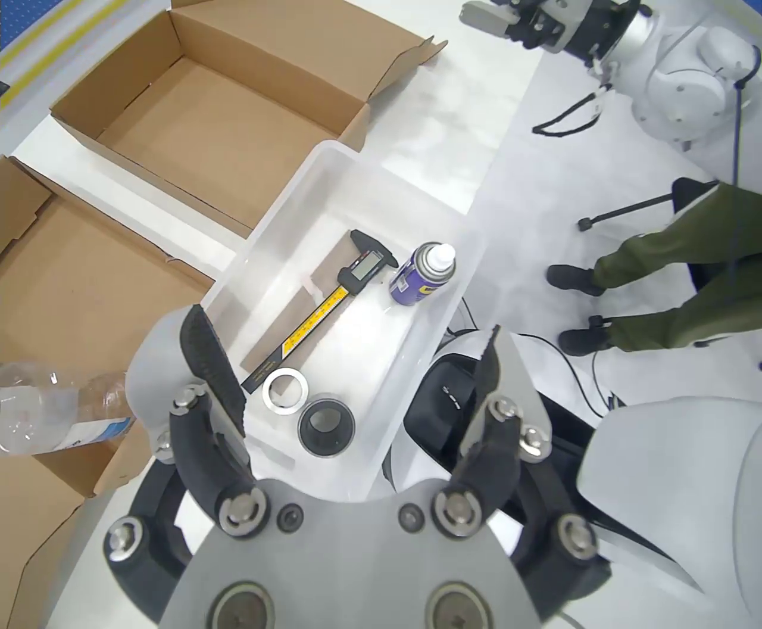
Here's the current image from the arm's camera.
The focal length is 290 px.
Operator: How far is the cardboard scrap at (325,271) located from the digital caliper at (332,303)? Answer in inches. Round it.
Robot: approx. 2 inches
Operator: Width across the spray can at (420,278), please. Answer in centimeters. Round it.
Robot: approx. 4 centimeters
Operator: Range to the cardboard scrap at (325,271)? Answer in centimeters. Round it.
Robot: approx. 36 centimeters
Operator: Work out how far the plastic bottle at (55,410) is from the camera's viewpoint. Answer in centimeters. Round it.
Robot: approx. 18 centimeters
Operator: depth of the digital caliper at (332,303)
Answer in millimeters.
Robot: approx. 339 millimeters
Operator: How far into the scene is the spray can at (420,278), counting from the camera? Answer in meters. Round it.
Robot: approx. 0.27 meters
